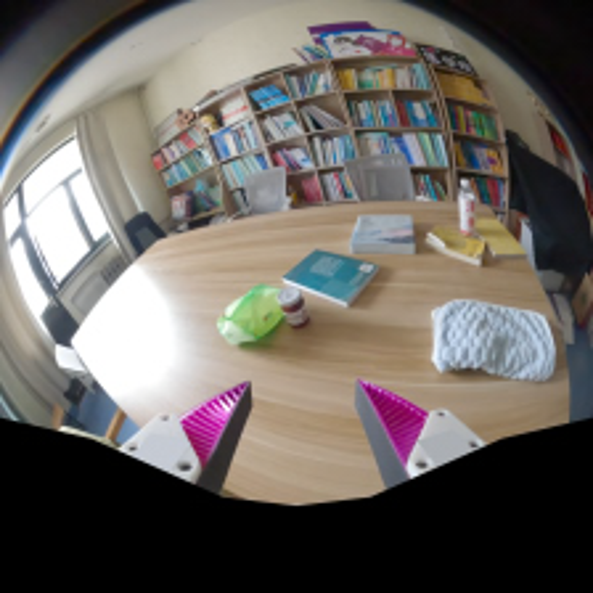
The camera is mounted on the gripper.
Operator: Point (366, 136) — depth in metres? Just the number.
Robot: 1.51
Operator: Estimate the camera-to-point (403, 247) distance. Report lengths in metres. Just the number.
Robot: 0.65
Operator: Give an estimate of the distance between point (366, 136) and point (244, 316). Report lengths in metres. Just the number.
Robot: 1.82
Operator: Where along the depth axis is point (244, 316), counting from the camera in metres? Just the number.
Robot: 0.54
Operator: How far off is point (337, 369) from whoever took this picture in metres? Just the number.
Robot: 0.45
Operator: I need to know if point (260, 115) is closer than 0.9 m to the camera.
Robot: No
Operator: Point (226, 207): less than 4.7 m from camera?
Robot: Yes
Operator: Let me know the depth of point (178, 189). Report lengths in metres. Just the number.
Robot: 2.51
